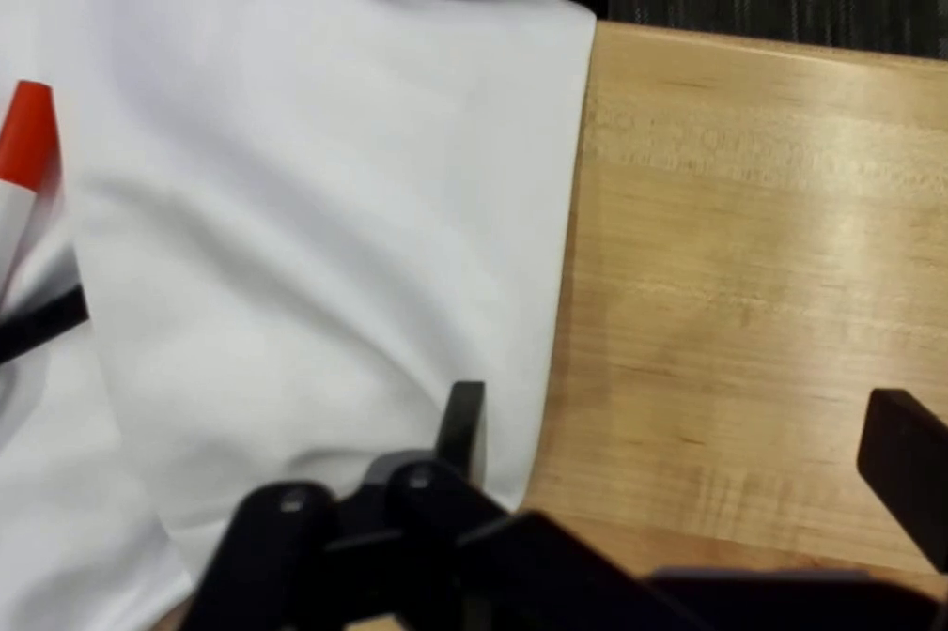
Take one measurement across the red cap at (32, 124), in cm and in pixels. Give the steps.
Real size ≈ 3.7 cm
Endpoints: (11, 182), (47, 85)
Size in pixels = sqrt((47 - 11)^2 + (182 - 85)^2) = 103 px
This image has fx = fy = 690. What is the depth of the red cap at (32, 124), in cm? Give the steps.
Distance from the camera = focal length * real size / size in pixels = 690 * 3.7 / 103 = 24.8 cm
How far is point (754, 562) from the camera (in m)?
0.261
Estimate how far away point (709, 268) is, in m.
0.256
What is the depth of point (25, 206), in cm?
24.1
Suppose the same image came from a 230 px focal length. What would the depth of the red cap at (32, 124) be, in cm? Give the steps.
Distance from the camera = focal length * real size / size in pixels = 230 * 3.7 / 103 = 8.3 cm
